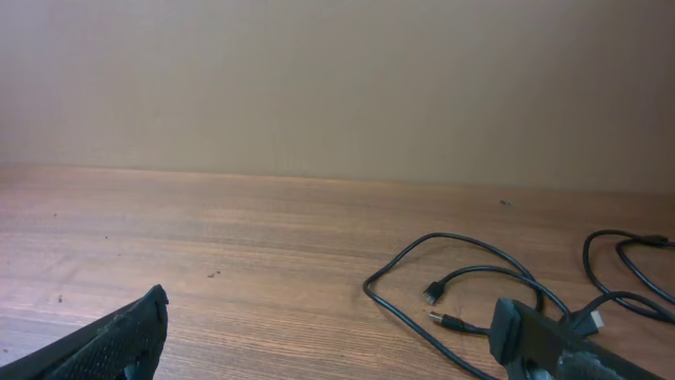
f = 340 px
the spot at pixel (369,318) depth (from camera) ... 335 millimeters
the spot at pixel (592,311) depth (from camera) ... 317 millimeters
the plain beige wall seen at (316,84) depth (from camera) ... 576 millimeters
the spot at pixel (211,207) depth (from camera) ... 547 millimeters
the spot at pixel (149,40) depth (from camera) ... 588 millimeters
